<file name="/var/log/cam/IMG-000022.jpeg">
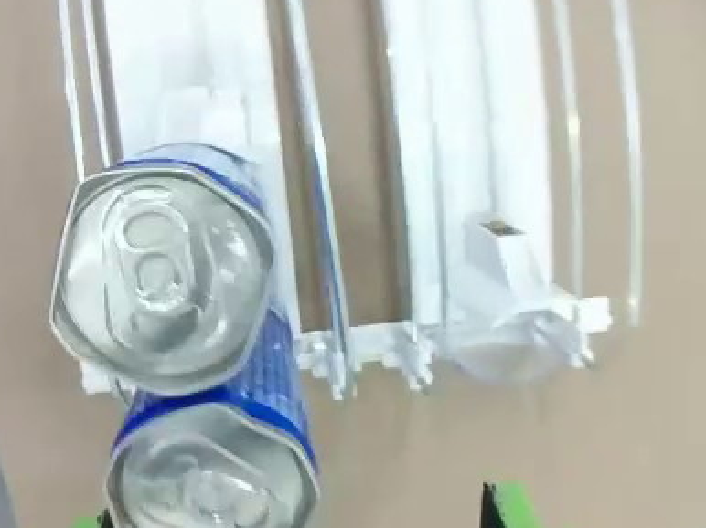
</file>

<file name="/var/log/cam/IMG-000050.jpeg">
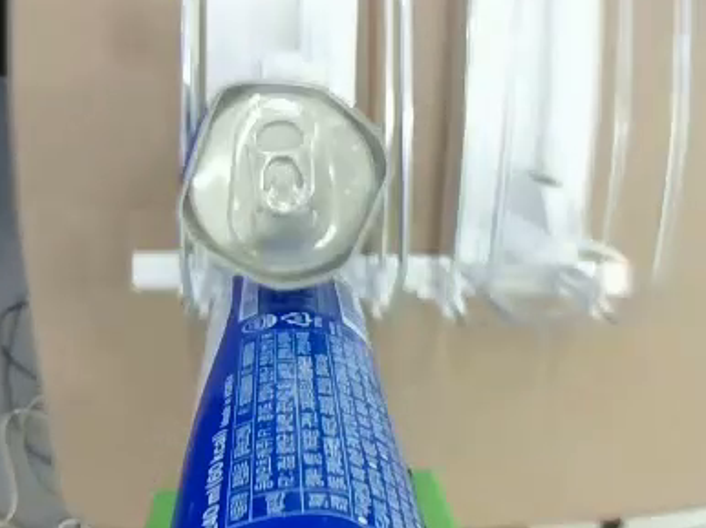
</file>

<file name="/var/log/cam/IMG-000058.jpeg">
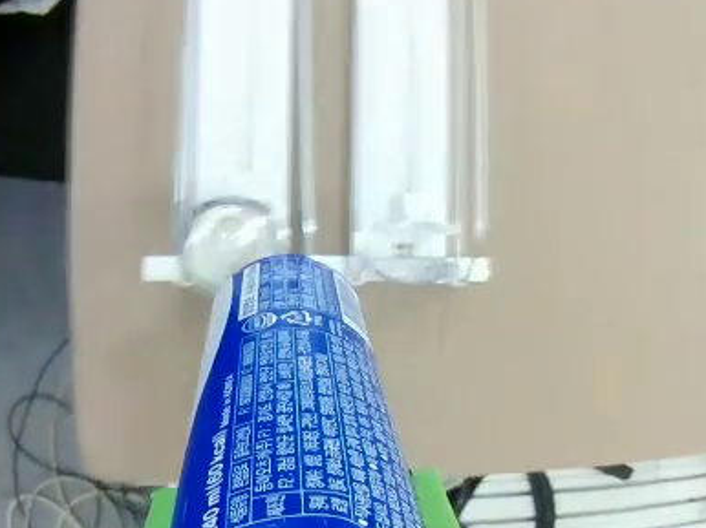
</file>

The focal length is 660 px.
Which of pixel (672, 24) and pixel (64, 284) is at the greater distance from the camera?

Pixel (64, 284) is further.

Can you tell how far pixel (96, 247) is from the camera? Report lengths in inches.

Estimated at 17.9 inches.

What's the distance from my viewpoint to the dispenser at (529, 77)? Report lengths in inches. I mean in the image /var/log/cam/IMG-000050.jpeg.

It's roughly 11.6 inches from the lens.

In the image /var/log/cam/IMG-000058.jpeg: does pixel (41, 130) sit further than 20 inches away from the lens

Yes.

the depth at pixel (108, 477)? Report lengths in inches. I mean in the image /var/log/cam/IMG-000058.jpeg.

It's roughly 18.3 inches from the lens.

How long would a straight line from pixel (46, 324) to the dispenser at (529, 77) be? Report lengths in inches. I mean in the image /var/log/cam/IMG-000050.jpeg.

10.4 inches

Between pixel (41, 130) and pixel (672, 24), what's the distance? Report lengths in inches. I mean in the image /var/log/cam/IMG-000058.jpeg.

Around 33.7 inches.

